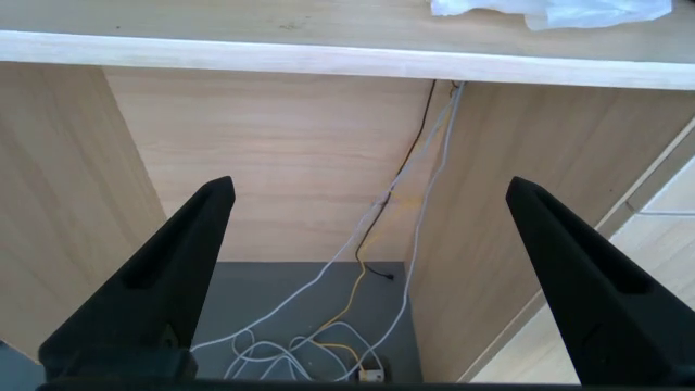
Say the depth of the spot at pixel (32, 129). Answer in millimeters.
about 537 mm
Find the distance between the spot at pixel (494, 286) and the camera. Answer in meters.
about 0.604 m
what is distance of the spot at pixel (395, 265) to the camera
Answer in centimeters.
about 116.5 cm
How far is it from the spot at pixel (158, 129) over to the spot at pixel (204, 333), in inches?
about 23.0 in
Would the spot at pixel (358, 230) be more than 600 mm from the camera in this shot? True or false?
true
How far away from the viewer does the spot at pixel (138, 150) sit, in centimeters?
about 82.4 cm
